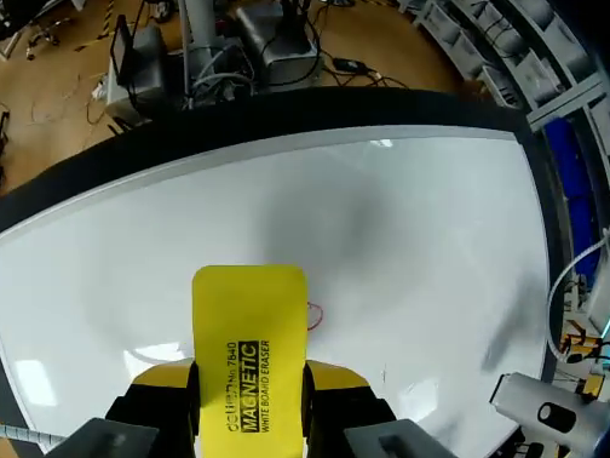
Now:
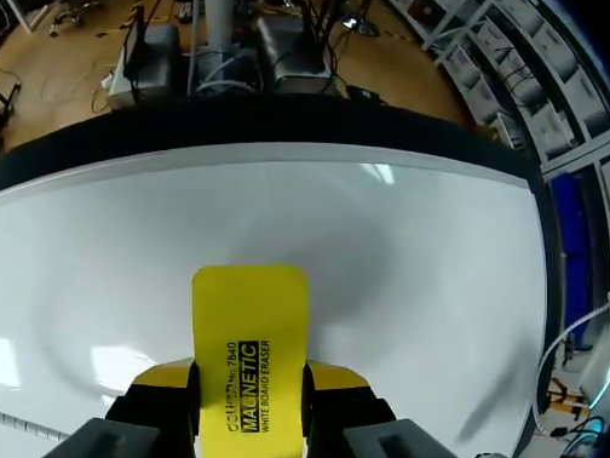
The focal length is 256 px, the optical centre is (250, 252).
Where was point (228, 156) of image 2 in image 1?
[261, 151]
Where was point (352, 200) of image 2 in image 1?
[363, 172]
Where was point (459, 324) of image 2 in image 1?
[464, 263]
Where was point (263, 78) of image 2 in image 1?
[253, 65]
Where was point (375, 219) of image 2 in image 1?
[382, 185]
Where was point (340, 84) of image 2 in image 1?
[327, 58]
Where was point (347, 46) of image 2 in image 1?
[327, 21]
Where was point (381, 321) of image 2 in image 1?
[399, 264]
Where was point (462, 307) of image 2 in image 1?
[464, 248]
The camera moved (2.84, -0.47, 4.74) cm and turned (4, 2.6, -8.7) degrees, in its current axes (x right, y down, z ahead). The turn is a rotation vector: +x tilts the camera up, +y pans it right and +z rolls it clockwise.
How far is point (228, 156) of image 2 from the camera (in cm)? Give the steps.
Match in image 1: (261, 151)
Lens distortion: too large to triangulate
Estimated depth: about 17.5 cm
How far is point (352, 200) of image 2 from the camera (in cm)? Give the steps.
Match in image 1: (363, 172)
Lens distortion: too large to triangulate
Estimated depth: about 17.8 cm
